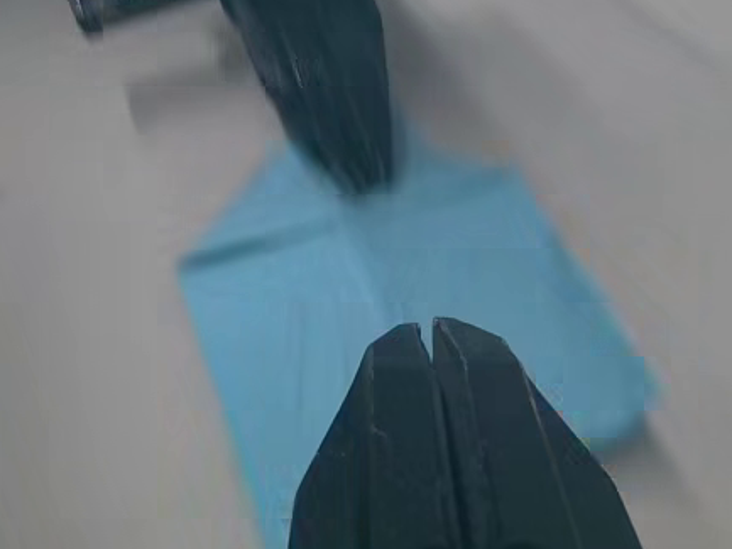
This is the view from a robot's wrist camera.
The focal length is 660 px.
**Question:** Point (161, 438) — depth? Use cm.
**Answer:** approximately 13.3cm

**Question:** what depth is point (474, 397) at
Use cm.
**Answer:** approximately 7.1cm

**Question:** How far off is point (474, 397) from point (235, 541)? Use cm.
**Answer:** approximately 7.0cm

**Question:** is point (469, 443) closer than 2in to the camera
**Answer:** no

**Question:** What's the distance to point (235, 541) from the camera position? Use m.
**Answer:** approximately 0.120m

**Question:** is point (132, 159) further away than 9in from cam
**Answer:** no

